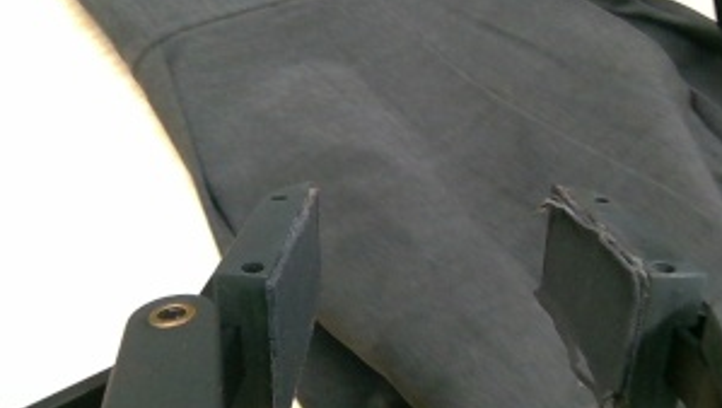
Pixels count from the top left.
The camera depth at the cloth seen at (447, 92) is 23 cm.
The camera depth at the point at (201, 39) is 23 cm.
Comparing how far the point at (257, 150) and the point at (469, 348) are from the camera, the nearer is the point at (469, 348).
Taking the point at (643, 252) as the reference, the point at (479, 257) is farther away by 10 cm.
From the lens, the point at (493, 73) is about 23 cm away.
The straight-line distance between the cloth seen at (447, 92) and the point at (257, 150) is 9 cm.
From the lens, the point at (348, 305) is about 16 cm away.
Between the point at (348, 305) and the point at (201, 39), the distance is 14 cm.
